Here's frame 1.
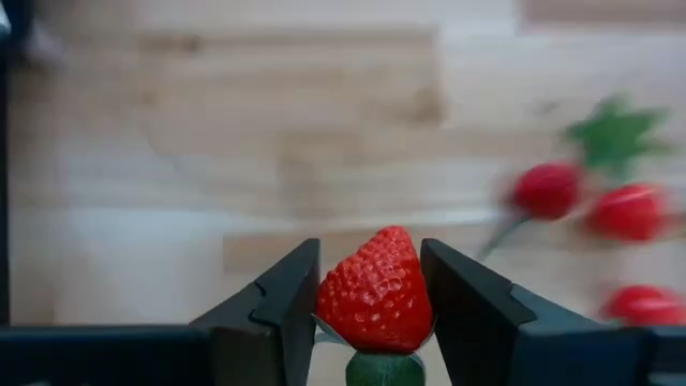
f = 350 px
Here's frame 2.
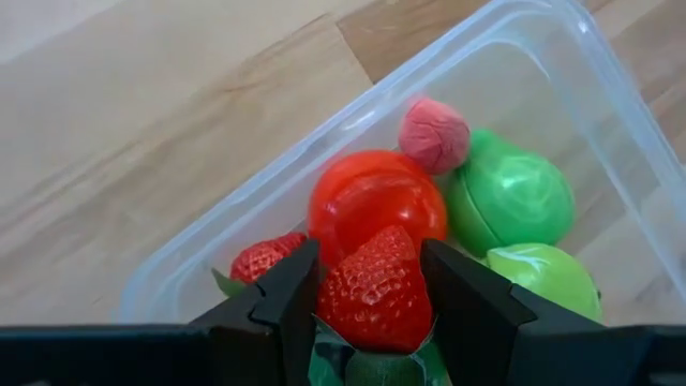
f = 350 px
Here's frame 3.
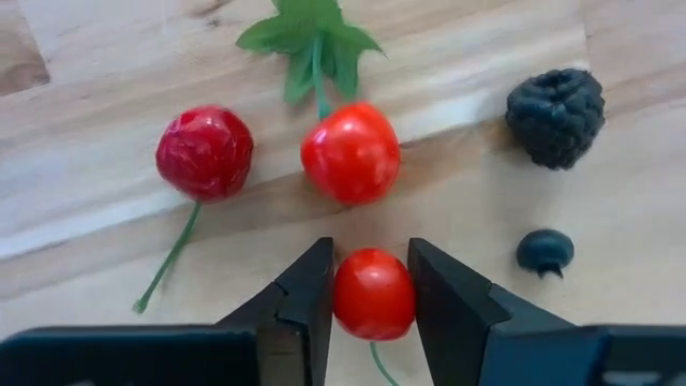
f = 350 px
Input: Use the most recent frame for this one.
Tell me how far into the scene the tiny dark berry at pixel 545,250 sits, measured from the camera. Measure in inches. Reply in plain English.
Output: It's roughly 4.0 inches from the lens.
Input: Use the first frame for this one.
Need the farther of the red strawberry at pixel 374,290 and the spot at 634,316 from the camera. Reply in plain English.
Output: I think the spot at 634,316.
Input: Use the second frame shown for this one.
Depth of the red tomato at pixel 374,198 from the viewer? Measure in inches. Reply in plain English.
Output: Close to 4.8 inches.
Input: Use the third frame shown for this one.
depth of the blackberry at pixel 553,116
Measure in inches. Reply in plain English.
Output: It's 3.4 inches away.
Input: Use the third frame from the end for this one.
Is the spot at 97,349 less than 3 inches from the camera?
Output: yes
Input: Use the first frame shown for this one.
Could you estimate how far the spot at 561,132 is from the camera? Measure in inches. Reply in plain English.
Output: About 6.2 inches from the camera.
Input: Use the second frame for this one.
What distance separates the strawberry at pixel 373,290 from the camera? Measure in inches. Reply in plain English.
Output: I'd estimate 3.4 inches.
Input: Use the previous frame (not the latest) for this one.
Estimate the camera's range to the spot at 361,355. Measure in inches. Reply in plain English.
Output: Somewhere near 3.5 inches.
